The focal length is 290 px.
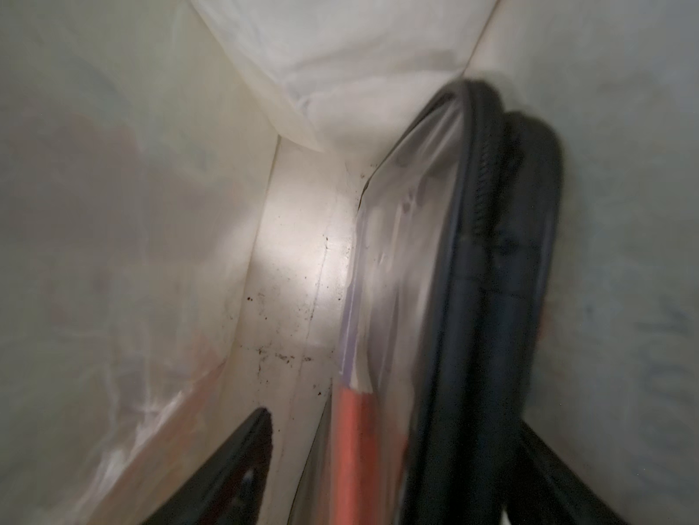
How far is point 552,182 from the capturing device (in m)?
0.07

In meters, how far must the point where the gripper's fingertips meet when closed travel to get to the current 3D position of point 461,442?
0.03

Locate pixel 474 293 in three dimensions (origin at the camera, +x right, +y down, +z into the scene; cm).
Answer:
(3.1, 0.7, 7.0)

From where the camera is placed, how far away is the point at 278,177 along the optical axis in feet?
0.76

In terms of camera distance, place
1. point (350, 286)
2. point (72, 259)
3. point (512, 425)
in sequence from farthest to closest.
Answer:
point (350, 286) → point (72, 259) → point (512, 425)

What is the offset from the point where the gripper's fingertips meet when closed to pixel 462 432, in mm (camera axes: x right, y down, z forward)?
(18, -11, -28)

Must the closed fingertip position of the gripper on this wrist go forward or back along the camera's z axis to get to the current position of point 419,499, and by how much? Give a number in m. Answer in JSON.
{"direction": "back", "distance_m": 0.028}

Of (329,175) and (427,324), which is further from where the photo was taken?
(329,175)

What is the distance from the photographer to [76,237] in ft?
0.29

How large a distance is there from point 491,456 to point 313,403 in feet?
0.62

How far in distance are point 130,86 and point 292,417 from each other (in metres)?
0.21

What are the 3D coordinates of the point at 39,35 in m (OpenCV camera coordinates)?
(-0.067, -0.046, 0.070)

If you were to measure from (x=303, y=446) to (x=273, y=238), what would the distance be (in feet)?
0.50

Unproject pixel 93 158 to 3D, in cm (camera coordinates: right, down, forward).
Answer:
(-7.1, -2.7, 8.8)

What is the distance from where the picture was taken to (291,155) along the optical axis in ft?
0.76

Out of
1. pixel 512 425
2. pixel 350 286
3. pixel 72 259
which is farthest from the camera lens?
pixel 350 286

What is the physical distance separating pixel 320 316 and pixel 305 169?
0.11 metres

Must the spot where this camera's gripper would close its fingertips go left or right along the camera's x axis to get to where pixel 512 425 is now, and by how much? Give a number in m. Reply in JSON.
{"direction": "right", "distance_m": 0.029}

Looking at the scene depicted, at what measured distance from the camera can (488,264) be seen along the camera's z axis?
0.07 metres

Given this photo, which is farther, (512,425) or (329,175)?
(329,175)

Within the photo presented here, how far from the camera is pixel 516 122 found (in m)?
0.07

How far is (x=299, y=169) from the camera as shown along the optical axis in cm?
23.2

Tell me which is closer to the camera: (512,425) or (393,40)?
(512,425)

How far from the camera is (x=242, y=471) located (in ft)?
0.28

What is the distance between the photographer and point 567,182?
0.231 feet

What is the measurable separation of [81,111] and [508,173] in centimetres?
11.2

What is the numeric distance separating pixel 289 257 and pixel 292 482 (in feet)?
0.53
